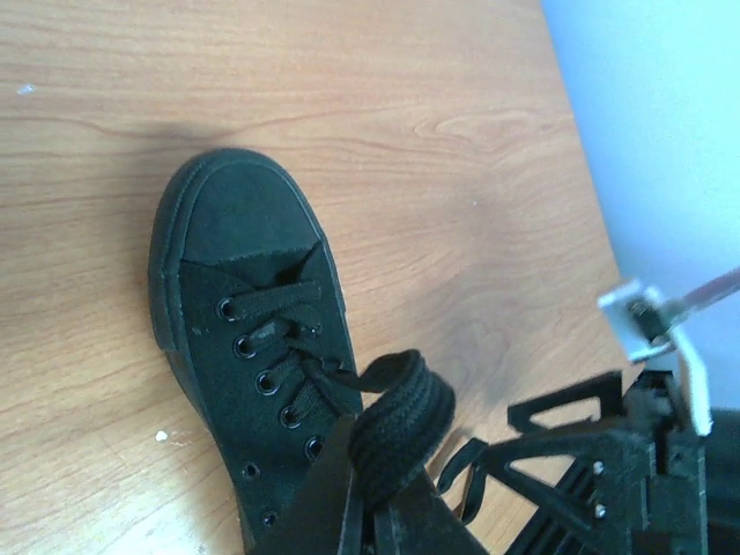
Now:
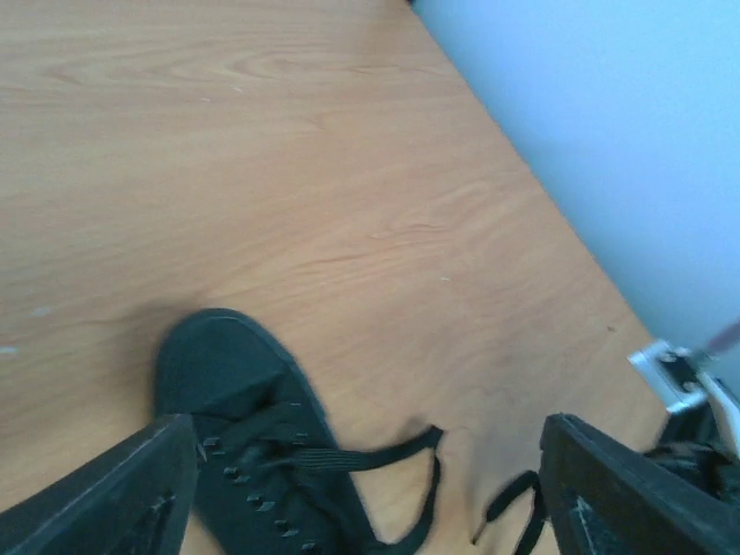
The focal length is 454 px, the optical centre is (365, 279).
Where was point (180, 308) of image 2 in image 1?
[201, 144]
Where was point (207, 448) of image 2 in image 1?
[222, 310]
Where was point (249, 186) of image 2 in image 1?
[300, 27]
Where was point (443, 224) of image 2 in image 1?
[484, 145]
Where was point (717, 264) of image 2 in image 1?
[716, 265]
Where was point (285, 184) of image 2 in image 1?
[339, 39]
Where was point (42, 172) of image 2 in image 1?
out of view
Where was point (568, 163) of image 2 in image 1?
[610, 123]
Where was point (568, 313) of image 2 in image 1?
[571, 274]
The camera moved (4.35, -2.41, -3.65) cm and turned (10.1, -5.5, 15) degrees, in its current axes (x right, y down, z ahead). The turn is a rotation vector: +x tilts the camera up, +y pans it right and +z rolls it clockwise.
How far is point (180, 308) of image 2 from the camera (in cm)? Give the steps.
Match in image 1: (201, 144)
Lens distortion: small
With the camera's turn undone = (201, 144) rotated by (-10.1, 5.5, -15) degrees = (235, 268)
Shift in x = 235 - 180 = 55 px
Pixels from centre = 235 - 365 = -130 px
Depth = (focal length * move right - pixels from centre * move ahead) / shift = (454 * 4.35 - (-130) * (-3.65)) / 55 = (1974.9 - 474.5) / 55 = 1500.4 / 55 = 27.3 cm
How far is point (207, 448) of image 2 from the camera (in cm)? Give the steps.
Match in image 1: (222, 310)
Lens distortion: small
With the camera's turn undone = (222, 310) rotated by (-10.1, 5.5, -15) degrees = (288, 421)
Shift in x = 288 - 207 = 81 px
Pixels from centre = 288 - 365 = -77 px
Depth = (focal length * move right - pixels from centre * move ahead) / shift = (454 * 4.35 - (-77) * (-3.65)) / 81 = (1974.9 - 281.05) / 81 = 1693.85 / 81 = 20.9 cm
